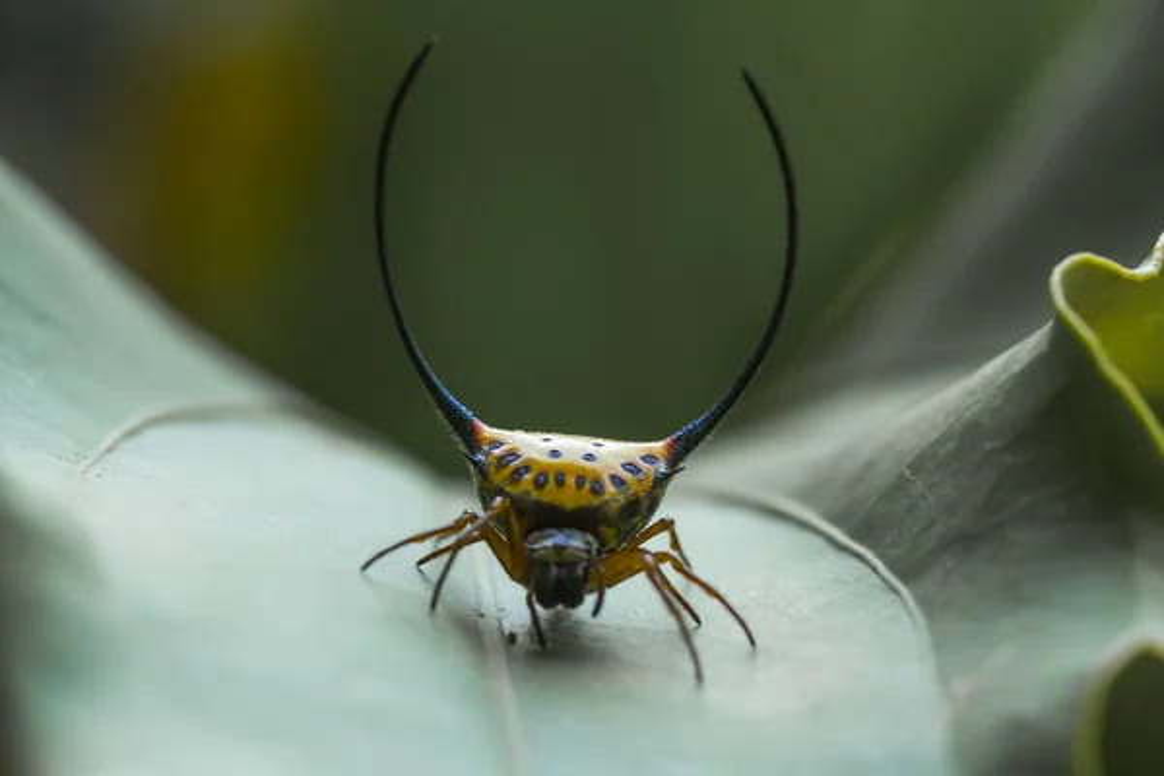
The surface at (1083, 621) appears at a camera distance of 7 cm.
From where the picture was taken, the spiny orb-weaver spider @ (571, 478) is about 9 cm away.
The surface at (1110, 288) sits 8 cm from the camera.
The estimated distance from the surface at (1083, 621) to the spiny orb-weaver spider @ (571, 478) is 2 cm.
